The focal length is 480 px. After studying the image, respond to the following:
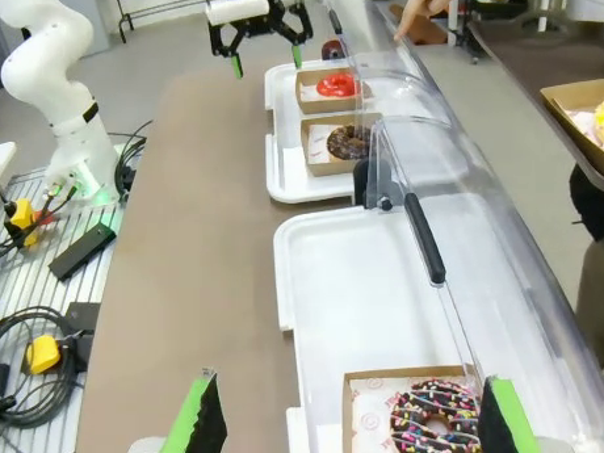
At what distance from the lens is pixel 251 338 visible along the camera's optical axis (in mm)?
550

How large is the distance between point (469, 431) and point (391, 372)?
0.101 m

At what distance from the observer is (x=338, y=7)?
2.528 ft

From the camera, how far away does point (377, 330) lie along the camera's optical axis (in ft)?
1.736

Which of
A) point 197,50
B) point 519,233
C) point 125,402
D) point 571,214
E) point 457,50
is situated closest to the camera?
point 519,233

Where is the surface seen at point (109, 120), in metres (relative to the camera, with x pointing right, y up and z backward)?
(-1.191, 0.666, -2.747)

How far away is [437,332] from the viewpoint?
516 mm

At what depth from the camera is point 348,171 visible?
0.730m

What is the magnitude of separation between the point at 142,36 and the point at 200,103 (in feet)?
11.200

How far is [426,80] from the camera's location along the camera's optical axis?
64.1cm

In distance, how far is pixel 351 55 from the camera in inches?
24.97

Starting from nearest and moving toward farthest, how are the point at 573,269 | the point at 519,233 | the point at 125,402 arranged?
the point at 519,233, the point at 125,402, the point at 573,269

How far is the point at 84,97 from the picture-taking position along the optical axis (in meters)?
0.923

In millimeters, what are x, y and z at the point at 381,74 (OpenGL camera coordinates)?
(103, 202, -604)

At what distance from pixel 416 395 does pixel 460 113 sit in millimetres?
2246

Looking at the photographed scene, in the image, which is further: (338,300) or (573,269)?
(573,269)

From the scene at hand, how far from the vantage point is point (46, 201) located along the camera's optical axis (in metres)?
0.968

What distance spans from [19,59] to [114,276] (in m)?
0.479

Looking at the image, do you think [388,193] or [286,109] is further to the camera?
[286,109]

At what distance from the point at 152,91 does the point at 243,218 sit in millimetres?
2574

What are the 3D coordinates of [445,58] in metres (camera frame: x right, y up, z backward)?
(0.934, 1.121, -2.923)

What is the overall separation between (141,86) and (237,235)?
2765 millimetres

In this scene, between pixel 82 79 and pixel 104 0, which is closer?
pixel 82 79
